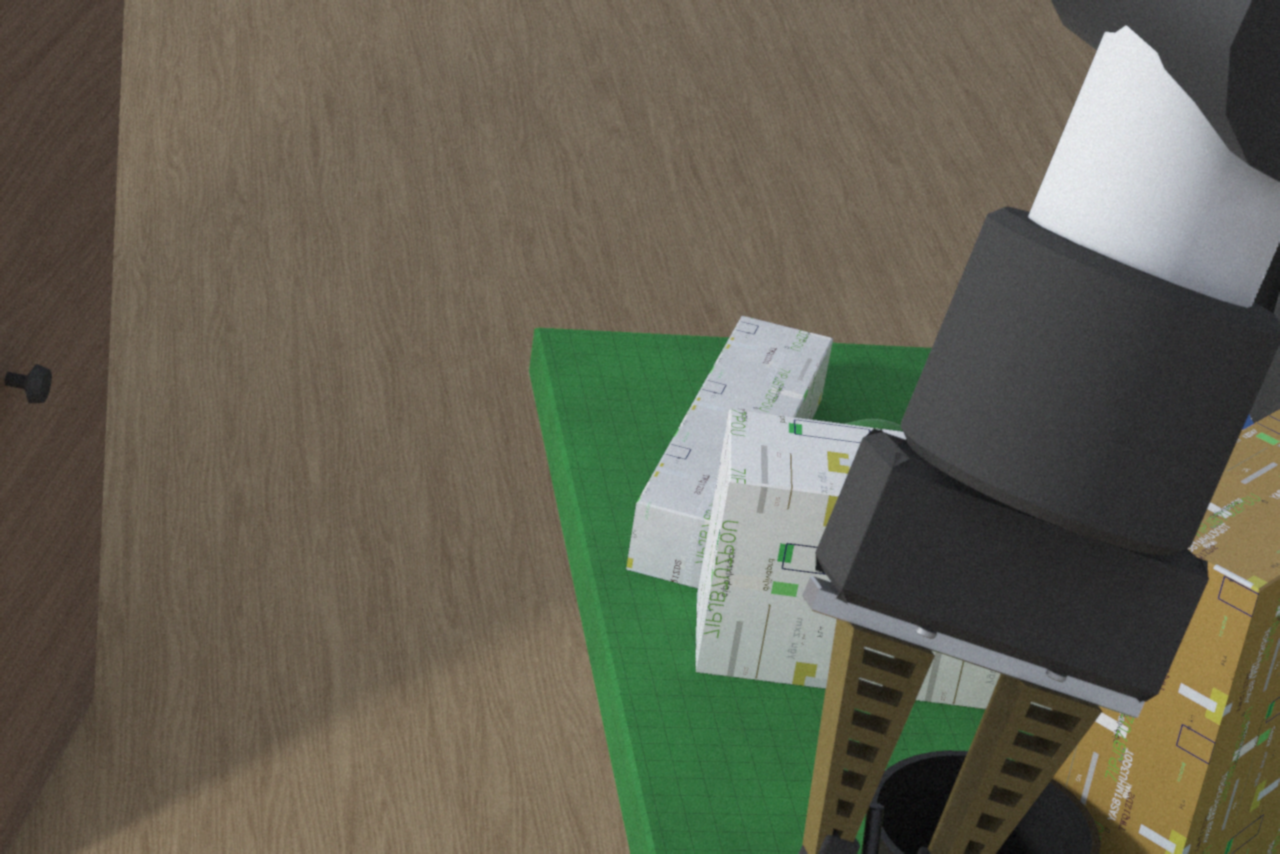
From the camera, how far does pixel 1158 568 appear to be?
64.4cm

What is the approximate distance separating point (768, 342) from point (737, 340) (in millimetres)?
16

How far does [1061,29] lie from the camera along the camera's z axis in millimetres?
4017

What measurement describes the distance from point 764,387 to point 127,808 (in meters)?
1.02

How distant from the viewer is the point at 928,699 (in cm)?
122.2

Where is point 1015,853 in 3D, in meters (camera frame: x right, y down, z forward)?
(0.137, 0.156, 1.018)

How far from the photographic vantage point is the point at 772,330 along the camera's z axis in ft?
4.68

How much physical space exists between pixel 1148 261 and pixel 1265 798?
1.508 feet

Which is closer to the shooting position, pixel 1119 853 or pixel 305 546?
pixel 1119 853

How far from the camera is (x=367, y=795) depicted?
2277 millimetres

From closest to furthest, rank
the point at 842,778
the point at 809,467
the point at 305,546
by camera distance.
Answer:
the point at 842,778 < the point at 809,467 < the point at 305,546

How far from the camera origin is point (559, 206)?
129.34 inches

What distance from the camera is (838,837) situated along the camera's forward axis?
657 millimetres

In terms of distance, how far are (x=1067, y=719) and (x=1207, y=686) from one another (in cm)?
30.2

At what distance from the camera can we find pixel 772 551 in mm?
1186

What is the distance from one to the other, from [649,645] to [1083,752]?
0.28 meters

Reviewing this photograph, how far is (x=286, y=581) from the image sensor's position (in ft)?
8.30

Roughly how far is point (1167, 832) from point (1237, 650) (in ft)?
0.27

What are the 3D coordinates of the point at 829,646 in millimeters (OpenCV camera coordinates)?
(82, 95, 1209)

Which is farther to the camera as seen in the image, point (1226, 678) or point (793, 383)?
point (793, 383)

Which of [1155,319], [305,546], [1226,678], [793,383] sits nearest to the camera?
[1155,319]

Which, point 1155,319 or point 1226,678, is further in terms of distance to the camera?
point 1226,678

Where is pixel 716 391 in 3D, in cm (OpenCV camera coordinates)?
(3.8, -1.7, 136.3)
